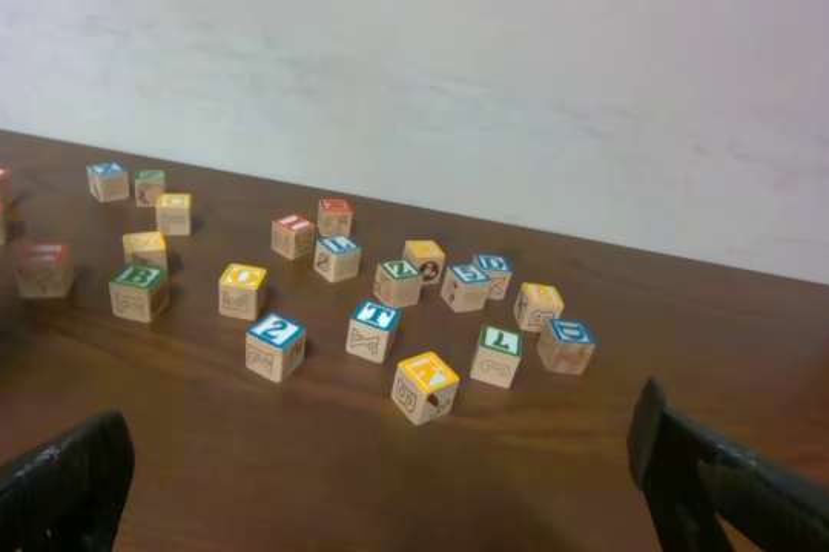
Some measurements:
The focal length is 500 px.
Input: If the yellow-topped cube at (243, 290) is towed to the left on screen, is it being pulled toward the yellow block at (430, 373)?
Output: No.
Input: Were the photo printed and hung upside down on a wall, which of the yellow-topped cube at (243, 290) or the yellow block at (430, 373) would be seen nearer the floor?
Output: The yellow-topped cube.
